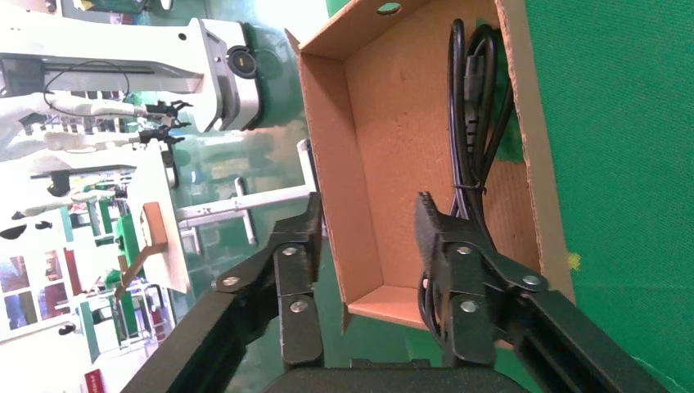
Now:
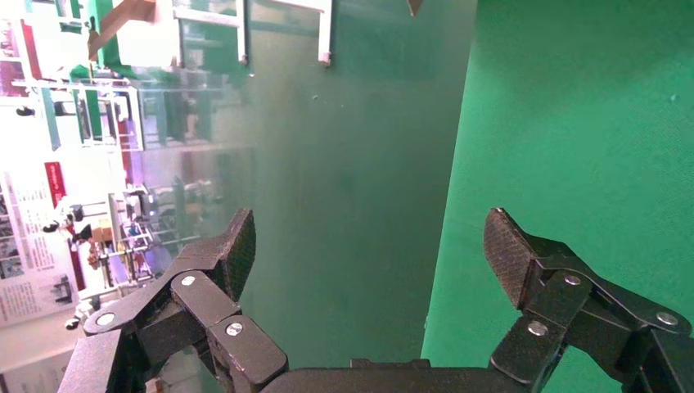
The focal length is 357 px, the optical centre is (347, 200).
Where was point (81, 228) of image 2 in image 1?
out of view
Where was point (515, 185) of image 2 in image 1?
out of view
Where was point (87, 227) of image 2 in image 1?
out of view
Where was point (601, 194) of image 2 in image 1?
out of view
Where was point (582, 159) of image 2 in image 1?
out of view
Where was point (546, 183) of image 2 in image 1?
out of view
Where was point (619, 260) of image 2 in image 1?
out of view
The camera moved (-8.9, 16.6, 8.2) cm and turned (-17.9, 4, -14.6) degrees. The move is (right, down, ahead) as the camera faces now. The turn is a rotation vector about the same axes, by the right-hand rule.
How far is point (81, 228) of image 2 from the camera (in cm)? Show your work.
In image 1: out of view, so can't triangulate
Estimated depth: about 316.0 cm
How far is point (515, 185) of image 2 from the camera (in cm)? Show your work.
In image 1: out of view, so can't triangulate
Estimated depth: about 29.9 cm
